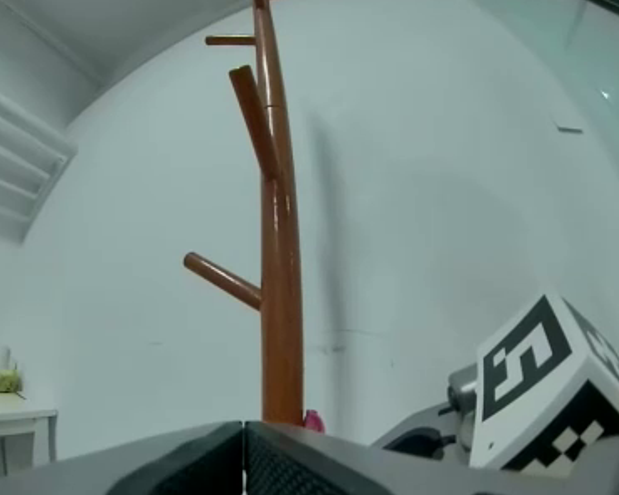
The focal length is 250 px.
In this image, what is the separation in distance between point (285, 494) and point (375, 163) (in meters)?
0.558

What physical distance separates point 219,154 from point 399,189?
0.457 m

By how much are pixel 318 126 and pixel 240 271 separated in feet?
1.295

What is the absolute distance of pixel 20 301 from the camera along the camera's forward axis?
2.371ft

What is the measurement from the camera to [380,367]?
0.384 m

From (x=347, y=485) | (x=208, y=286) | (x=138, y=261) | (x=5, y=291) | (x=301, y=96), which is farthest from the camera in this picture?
(x=5, y=291)

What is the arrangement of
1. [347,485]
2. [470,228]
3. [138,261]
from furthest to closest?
[138,261] → [470,228] → [347,485]

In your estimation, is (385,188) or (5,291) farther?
(5,291)

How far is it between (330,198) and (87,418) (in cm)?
87.9

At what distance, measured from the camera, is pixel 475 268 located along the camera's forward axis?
0.417 meters

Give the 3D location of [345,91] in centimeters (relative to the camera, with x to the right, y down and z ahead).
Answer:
(10.6, -40.3, 64.2)

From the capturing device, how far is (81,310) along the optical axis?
0.580 metres

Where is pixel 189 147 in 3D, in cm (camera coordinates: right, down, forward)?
(-34.4, -31.7, 70.6)

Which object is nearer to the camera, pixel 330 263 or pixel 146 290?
pixel 330 263

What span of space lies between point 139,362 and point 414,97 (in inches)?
36.05

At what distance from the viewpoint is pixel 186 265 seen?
0.656ft

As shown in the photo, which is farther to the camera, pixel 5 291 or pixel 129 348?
pixel 5 291

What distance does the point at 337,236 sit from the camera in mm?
490

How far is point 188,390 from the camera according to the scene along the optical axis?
42.0 cm

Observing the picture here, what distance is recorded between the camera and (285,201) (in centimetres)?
20.3

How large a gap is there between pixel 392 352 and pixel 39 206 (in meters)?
1.875

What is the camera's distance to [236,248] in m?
0.527

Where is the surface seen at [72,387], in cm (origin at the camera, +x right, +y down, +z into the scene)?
(-72.0, 41.3, 47.6)
